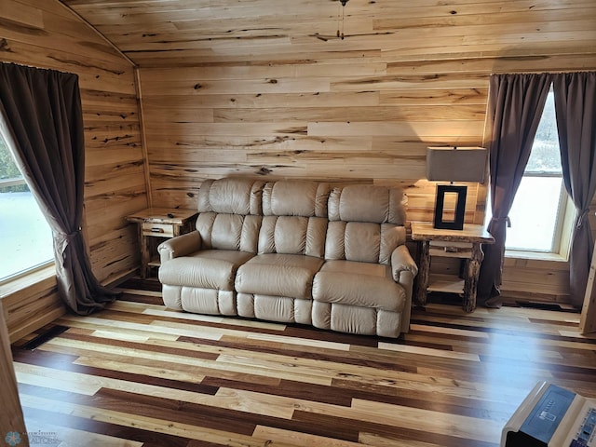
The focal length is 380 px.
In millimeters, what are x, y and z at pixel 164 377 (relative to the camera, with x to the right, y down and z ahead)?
(-848, 978, 2436)

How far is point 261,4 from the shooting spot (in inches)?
114

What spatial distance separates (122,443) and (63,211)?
188cm

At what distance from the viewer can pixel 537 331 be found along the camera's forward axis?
9.79 ft

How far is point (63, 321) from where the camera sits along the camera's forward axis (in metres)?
3.12

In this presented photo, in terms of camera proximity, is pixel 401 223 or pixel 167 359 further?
pixel 401 223

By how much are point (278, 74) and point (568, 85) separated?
2437mm

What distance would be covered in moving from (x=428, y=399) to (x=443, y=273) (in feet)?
5.60

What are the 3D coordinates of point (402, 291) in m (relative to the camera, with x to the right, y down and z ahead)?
(0.74, 0.49, 2.73)

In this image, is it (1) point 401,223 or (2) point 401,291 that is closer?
(2) point 401,291

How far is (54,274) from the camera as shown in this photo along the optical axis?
123 inches

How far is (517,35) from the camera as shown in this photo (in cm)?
295

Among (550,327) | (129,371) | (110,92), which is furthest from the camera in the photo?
(110,92)

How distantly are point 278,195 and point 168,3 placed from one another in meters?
1.75

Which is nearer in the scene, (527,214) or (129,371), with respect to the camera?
(129,371)

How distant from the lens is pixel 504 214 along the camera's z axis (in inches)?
132

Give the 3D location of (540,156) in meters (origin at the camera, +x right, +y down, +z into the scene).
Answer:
(2.16, -0.59, 3.43)

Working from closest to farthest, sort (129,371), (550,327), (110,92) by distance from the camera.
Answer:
(129,371)
(550,327)
(110,92)

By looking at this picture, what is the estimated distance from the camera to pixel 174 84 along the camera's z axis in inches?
155

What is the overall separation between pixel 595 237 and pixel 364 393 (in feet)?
8.39

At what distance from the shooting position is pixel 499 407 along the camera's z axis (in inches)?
84.9

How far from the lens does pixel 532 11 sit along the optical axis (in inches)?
107

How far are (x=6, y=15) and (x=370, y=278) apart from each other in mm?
3082
